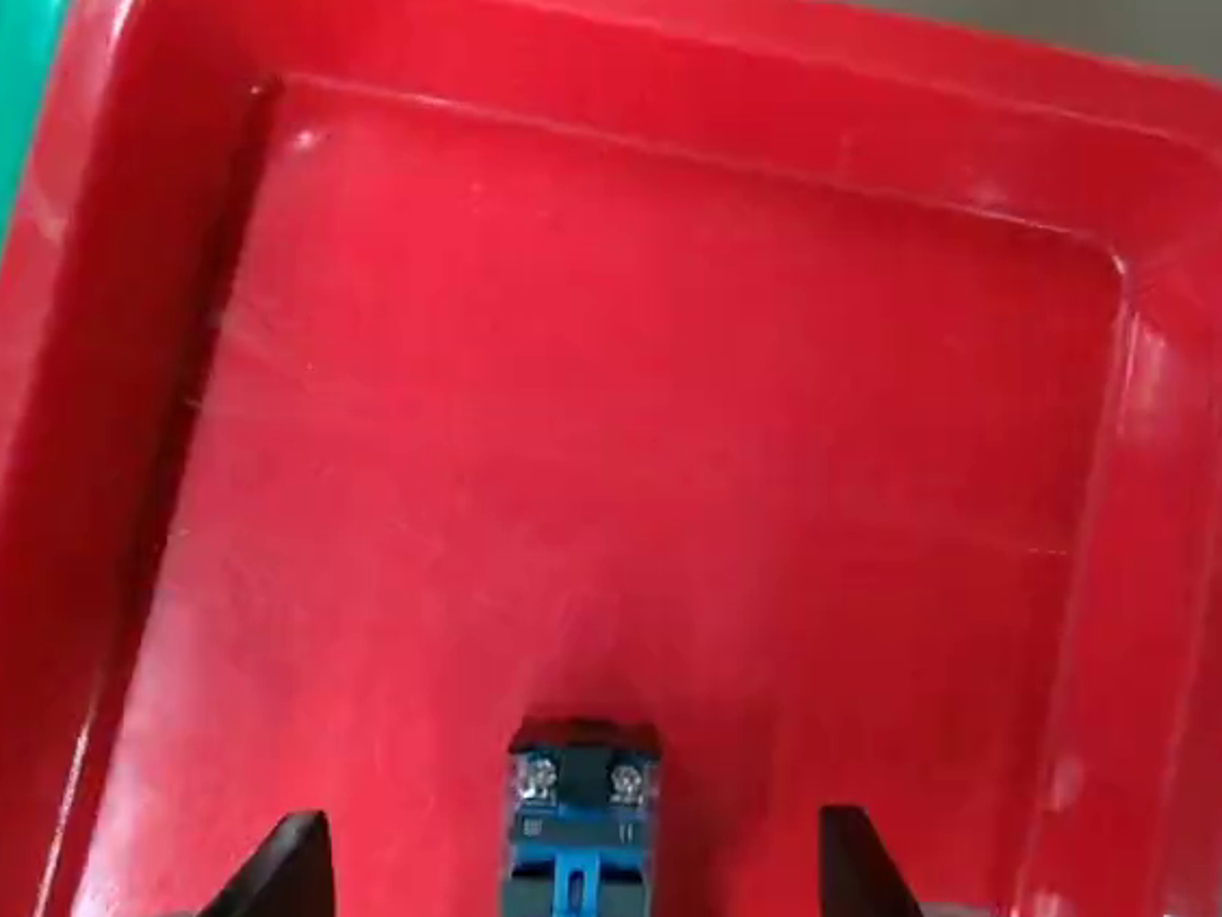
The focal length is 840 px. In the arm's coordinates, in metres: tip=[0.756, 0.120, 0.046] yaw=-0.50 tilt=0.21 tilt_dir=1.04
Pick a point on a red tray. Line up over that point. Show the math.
Red tray: at (791, 384)
Spot straight below the gripper: (583, 818)
Offset right in the image ≈ 0.046 m
Offset up in the image ≈ 0.090 m
Image right, in the arm's axes = (cos(yaw), sin(yaw)) = (cos(-0.50), sin(-0.50)) = (0.878, -0.479)
Image up, in the arm's axes = (-sin(yaw), cos(yaw)) = (0.479, 0.878)
Move = offset right × image right + offset up × image up = 0.046 × (0.878, -0.479) + 0.090 × (0.479, 0.878) = (0.083, 0.057) m
Target = tip + move = (0.756, 0.120) + (0.083, 0.057) = (0.839, 0.177) m
Length of the move = √(0.083² + 0.057²) = 0.101 m
Lined up already (within 0.02 m)? 0.101 ≥ 0.02, so no
